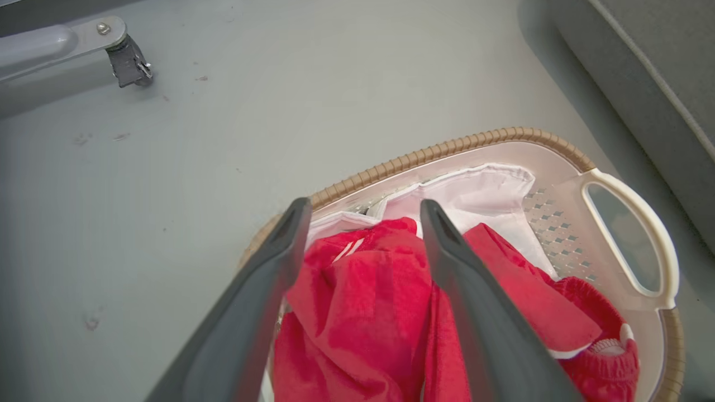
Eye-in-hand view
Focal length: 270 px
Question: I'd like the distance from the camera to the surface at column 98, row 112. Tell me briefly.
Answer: Somewhere near 13.6 in.

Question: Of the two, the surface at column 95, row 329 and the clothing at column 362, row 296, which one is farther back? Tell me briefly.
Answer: Farther: the surface at column 95, row 329

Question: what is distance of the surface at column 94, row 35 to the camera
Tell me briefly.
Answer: Maybe 11.6 in.

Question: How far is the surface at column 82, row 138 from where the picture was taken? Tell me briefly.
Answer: About 13.2 in from the camera.

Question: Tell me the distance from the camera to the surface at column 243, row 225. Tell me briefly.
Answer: 12.8 in.

